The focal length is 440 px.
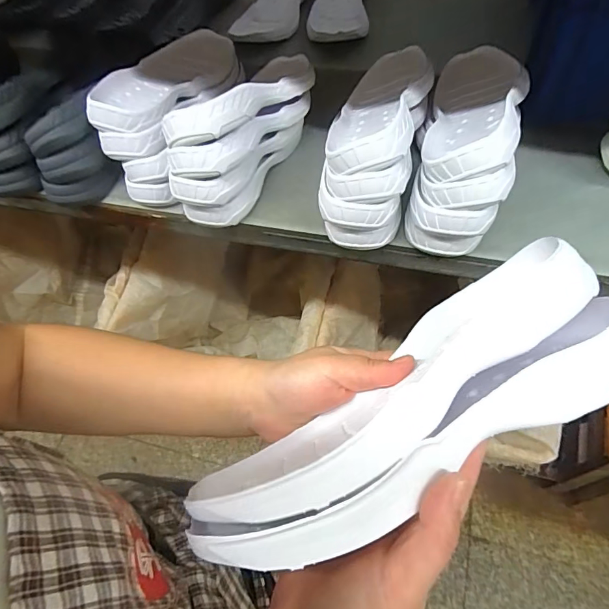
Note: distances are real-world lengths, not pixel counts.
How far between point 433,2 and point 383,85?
0.370 meters

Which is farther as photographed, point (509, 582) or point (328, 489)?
point (509, 582)

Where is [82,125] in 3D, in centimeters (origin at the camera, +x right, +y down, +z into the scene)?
(-26.3, -21.2, 52.1)

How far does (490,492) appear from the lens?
1.211 m

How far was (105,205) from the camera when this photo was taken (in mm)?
590

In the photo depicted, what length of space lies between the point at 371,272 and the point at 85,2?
842 millimetres

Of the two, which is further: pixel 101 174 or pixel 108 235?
pixel 108 235

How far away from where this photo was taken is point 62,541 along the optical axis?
18.5 centimetres

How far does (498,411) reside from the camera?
22.4cm

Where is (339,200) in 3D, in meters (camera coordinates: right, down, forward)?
(0.035, -0.104, 0.439)

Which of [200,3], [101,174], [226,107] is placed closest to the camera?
[226,107]

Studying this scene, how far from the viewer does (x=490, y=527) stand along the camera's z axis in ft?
3.800

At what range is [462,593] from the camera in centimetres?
108.4

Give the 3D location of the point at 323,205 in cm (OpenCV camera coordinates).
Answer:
(2.0, -10.5, 46.4)

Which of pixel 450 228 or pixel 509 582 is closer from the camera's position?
pixel 450 228

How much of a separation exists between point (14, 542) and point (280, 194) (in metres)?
0.483

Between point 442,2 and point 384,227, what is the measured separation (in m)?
0.581

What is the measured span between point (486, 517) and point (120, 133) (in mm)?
1235

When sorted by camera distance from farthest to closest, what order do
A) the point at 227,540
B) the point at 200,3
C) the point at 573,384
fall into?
the point at 200,3, the point at 573,384, the point at 227,540

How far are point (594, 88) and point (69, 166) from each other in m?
0.623

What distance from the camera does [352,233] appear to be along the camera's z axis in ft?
1.539

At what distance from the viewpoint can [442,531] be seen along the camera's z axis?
0.623 feet

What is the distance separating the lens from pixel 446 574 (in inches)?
43.91
